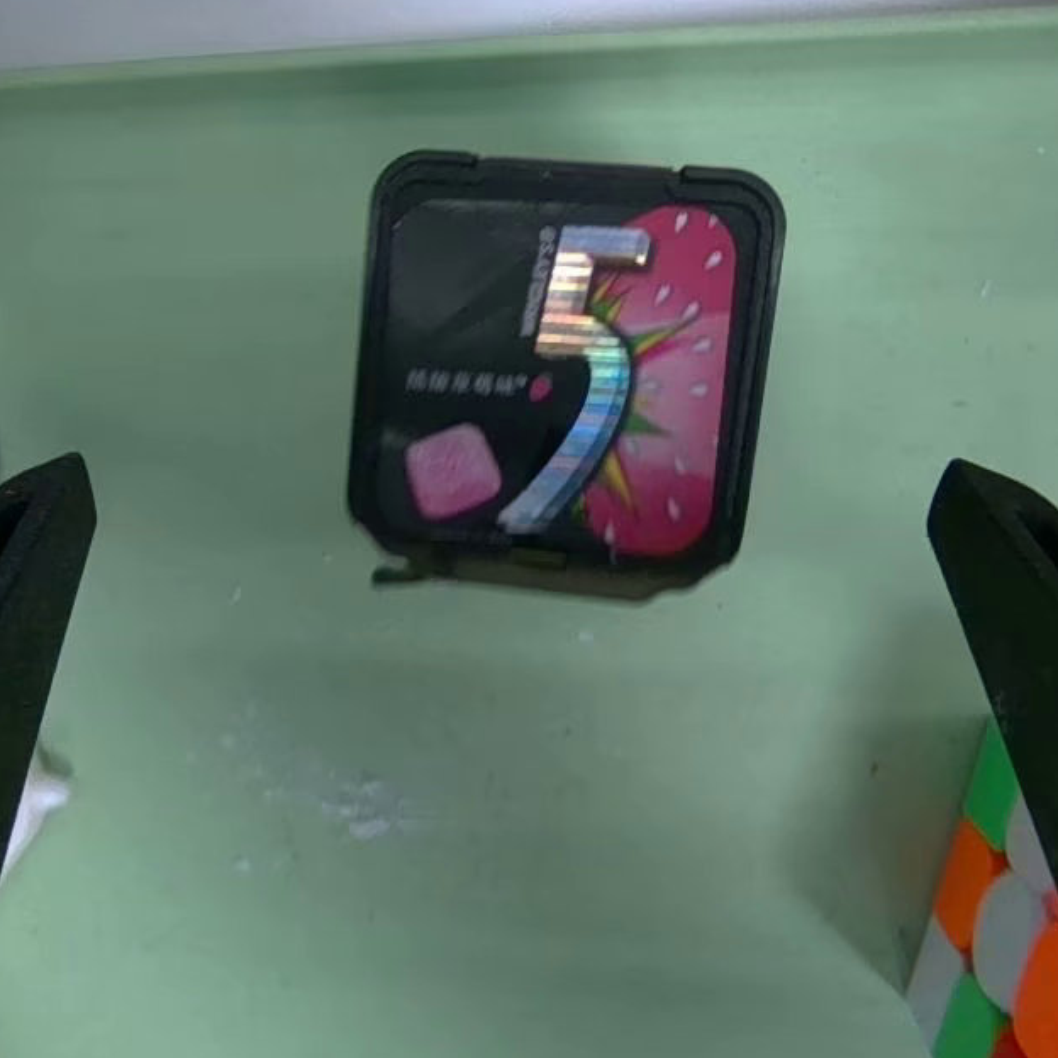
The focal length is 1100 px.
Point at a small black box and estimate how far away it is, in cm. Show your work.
Location: (565, 368)
Opposite edges: (547, 591), (579, 163)
Apparent span = √((579 - 547)² + (591 - 163)²) = 429 px
True span ≈ 4.3 cm
Depth = focal length · true span / apparent span = 1100 · 4.3 / 429 = 11.0 cm
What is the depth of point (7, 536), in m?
0.10
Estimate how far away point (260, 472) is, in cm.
20.2
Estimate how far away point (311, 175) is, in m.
0.19
